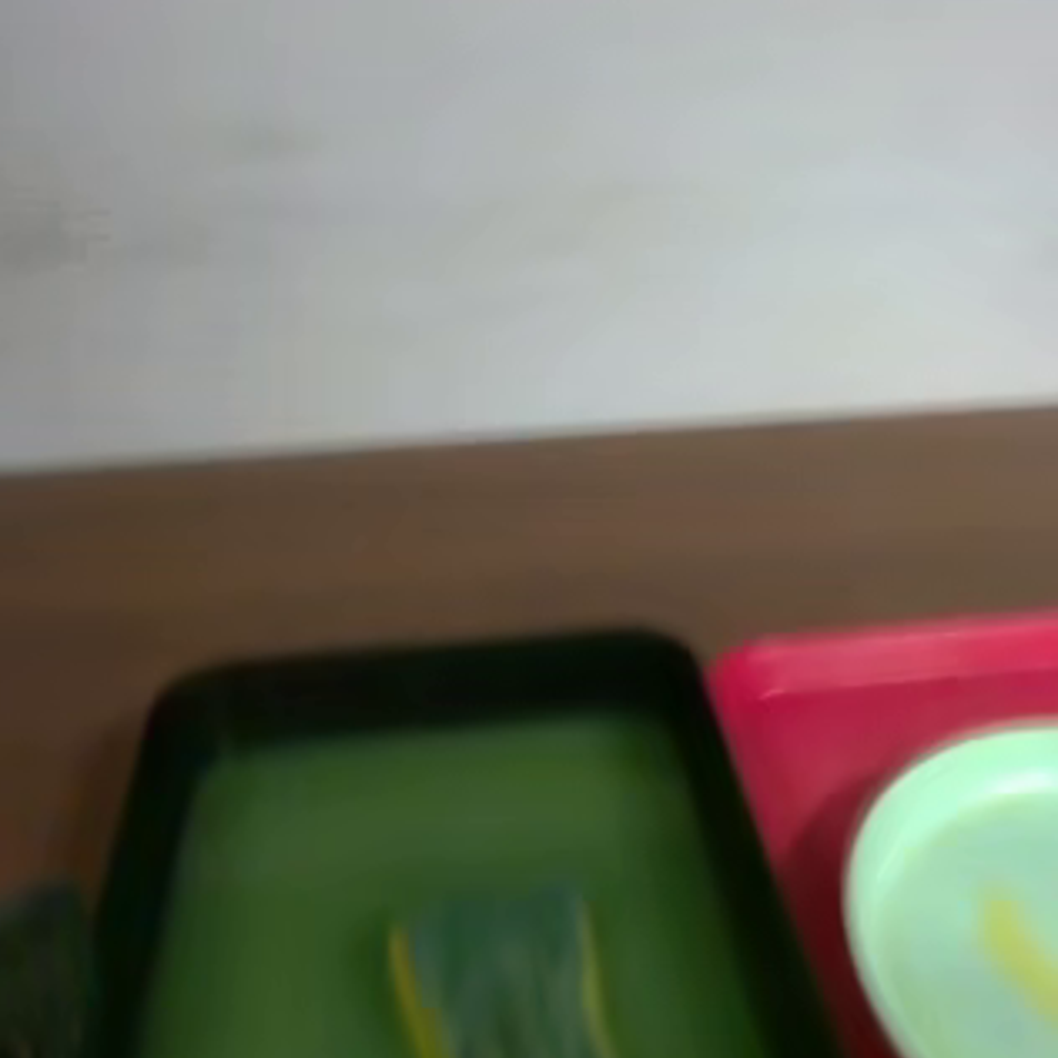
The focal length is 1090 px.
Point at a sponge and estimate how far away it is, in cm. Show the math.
Location: (490, 955)
Edges: (419, 1056), (600, 1008)
Apparent size = √((600 - 419)² + (1056 - 1008)²) = 187 px
True size ≈ 4.8 cm
Depth = focal length · true size / apparent size = 1090 · 4.8 / 187 = 28.0 cm
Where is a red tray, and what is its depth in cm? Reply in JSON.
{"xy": [848, 701], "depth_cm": 43.3}
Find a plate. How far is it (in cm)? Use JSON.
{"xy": [1032, 835], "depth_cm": 36.8}
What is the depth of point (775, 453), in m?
0.636
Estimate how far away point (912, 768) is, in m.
0.369
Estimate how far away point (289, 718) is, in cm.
39.2
